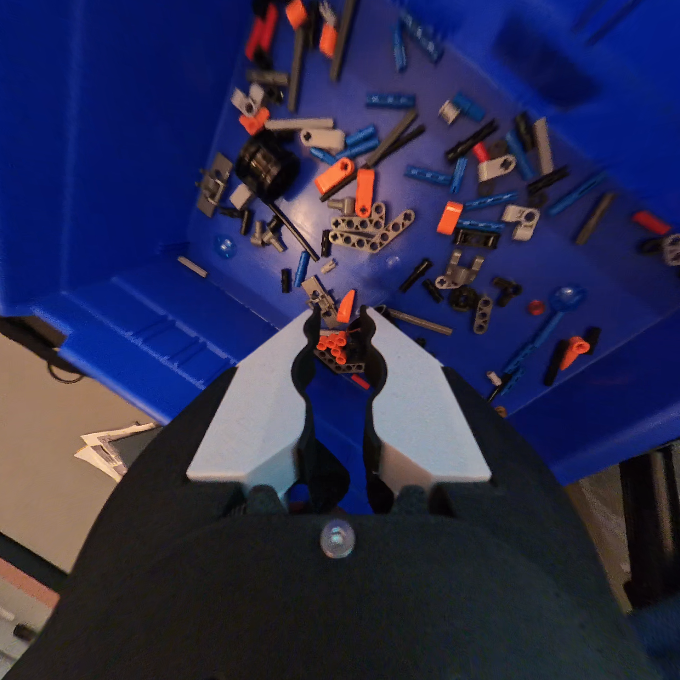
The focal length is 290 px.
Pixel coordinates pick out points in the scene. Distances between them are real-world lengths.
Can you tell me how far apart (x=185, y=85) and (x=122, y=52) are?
31 mm

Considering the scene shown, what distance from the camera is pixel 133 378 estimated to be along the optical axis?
0.144m

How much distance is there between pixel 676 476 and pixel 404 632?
0.972ft

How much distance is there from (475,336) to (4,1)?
23.0 centimetres

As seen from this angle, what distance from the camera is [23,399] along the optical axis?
44.1cm

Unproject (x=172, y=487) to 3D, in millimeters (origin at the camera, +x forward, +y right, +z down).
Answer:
(61, -36, 31)

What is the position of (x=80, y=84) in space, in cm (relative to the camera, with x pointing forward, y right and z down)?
(10.7, -9.7, -9.6)

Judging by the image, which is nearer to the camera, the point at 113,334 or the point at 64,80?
the point at 64,80

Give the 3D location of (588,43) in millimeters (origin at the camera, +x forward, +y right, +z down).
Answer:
(84, 73, -88)

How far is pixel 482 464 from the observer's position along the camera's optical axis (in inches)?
2.56

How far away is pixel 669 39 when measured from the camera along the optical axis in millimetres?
70

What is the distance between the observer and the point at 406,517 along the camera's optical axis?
52mm

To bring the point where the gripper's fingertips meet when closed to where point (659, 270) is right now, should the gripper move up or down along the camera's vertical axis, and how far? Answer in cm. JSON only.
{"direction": "up", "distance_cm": 1.9}

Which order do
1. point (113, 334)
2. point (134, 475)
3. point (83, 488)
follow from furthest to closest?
point (83, 488) → point (113, 334) → point (134, 475)

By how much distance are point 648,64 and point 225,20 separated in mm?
165

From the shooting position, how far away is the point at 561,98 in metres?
0.111

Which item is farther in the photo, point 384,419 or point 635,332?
point 635,332

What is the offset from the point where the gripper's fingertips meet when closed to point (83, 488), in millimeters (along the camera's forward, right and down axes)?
(390, -488, 297)

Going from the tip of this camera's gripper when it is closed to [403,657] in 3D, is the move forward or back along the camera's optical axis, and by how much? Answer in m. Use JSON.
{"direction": "back", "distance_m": 0.114}

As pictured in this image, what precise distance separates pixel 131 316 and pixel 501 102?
0.219m

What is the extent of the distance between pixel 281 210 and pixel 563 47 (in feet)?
0.460

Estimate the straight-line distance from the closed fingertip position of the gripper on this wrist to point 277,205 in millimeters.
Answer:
84

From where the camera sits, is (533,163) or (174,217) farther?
(174,217)

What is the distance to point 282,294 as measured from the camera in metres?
0.206

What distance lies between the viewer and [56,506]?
0.629 m

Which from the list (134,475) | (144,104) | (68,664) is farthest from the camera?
(144,104)

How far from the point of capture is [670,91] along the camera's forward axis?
0.266ft
